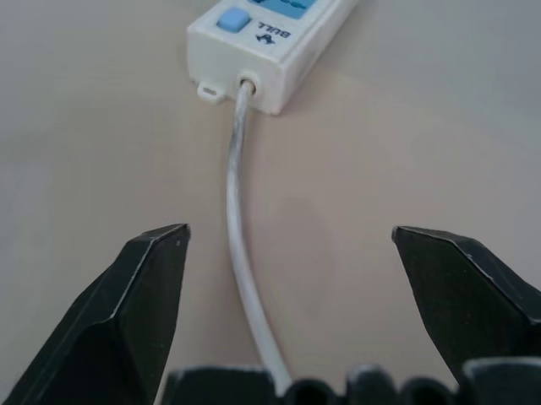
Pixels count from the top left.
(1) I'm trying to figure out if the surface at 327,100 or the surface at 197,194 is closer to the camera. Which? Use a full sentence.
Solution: Depth-wise, of the surface at 327,100 and the surface at 197,194, the nearer is the surface at 197,194.
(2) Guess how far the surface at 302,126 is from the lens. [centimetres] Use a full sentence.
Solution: The depth of the surface at 302,126 is 19.2 cm.
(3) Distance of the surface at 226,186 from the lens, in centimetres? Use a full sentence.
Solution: In this image, the depth of the surface at 226,186 is roughly 16.4 cm.
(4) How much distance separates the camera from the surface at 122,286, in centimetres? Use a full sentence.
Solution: The range from the camera to the surface at 122,286 is 6.3 cm.
